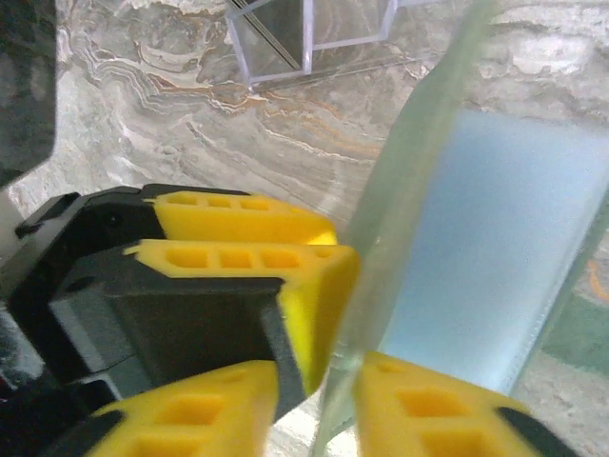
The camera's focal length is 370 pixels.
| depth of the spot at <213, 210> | 5.0 inches |
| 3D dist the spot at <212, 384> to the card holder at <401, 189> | 3.8 inches |
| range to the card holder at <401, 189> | 5.5 inches |
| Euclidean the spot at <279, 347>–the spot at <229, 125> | 4.9 inches |
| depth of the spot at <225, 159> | 7.0 inches |
